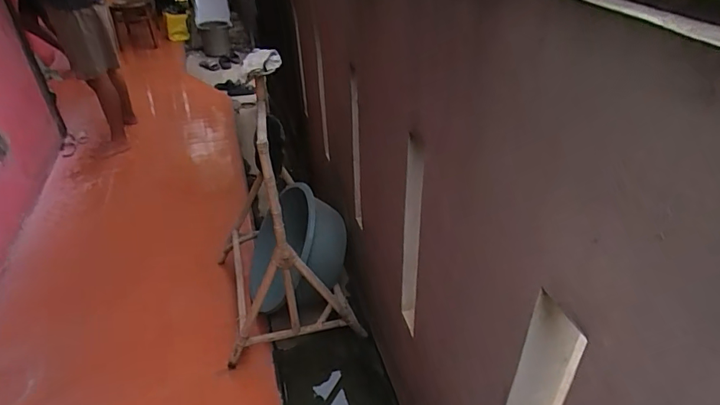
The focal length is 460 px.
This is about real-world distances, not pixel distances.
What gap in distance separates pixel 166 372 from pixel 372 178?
128.7 centimetres

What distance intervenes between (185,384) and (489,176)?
167.7 cm

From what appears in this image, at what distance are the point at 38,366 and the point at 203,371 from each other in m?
0.763

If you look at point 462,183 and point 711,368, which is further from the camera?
point 462,183

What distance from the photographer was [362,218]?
1873mm

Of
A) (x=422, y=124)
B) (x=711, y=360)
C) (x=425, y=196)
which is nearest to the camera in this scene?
(x=711, y=360)

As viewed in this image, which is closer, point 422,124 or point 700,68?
point 700,68

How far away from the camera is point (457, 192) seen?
1120 millimetres

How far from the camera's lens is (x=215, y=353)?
205.0 centimetres

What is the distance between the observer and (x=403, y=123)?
172.3 centimetres

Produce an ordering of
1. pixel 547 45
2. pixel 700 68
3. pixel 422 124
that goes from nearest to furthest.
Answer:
pixel 700 68 → pixel 547 45 → pixel 422 124

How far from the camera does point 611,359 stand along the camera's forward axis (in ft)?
1.814

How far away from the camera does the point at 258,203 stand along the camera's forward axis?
2815 millimetres

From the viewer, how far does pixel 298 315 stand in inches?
74.48

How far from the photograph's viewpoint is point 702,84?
0.370 meters

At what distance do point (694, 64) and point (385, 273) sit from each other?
1532 mm

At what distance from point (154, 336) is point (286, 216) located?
0.916 meters

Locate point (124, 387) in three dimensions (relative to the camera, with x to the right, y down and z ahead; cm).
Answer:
(-104.3, 82.0, 205.9)

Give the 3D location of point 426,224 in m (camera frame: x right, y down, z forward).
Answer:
(0.176, 0.056, 1.218)

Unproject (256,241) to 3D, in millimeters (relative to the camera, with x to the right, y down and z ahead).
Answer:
(-533, 202, 2390)

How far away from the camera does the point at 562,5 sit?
536 mm

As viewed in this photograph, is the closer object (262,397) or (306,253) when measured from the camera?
(262,397)

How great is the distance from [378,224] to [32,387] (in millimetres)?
1649
